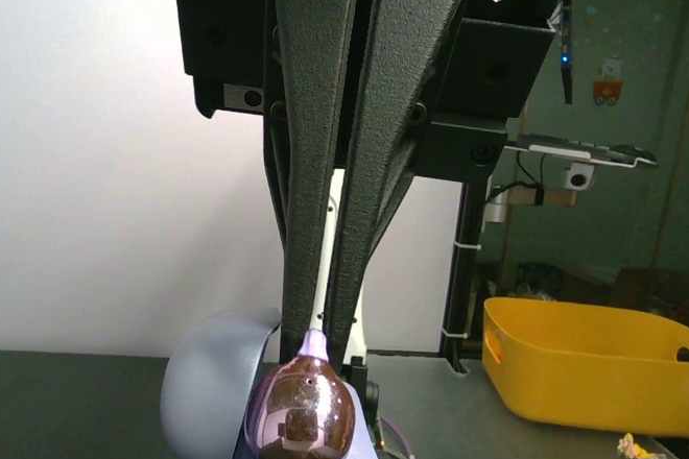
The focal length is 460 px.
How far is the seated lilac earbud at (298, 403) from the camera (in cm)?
7.5
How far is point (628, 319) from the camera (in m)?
0.765
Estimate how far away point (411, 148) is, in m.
0.129
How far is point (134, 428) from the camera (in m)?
0.568
